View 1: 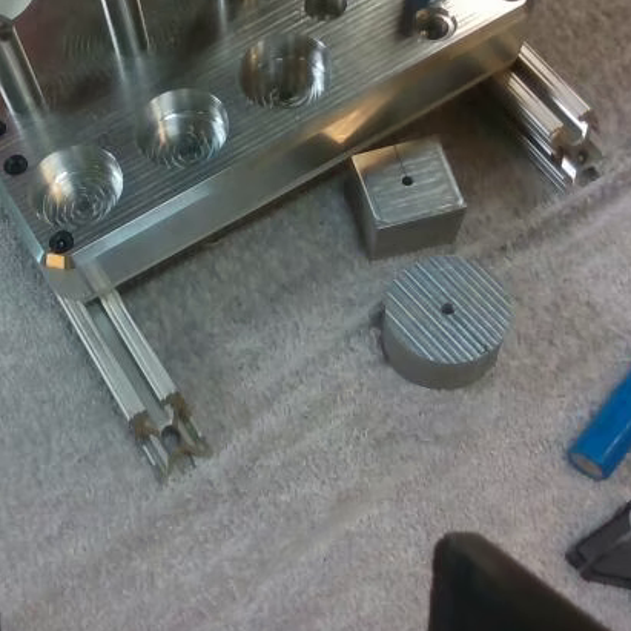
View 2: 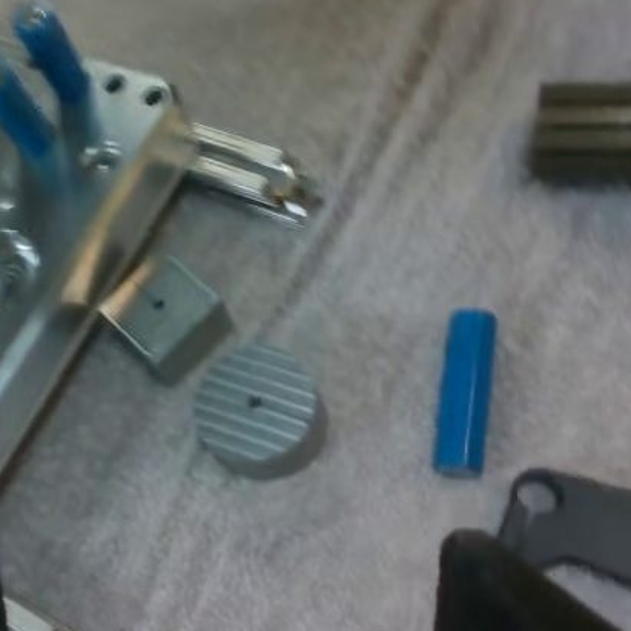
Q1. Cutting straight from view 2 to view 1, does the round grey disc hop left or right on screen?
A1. Right.

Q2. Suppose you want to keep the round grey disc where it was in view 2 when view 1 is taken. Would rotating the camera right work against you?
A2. No.

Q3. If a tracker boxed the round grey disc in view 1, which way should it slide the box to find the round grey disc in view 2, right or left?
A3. Left.

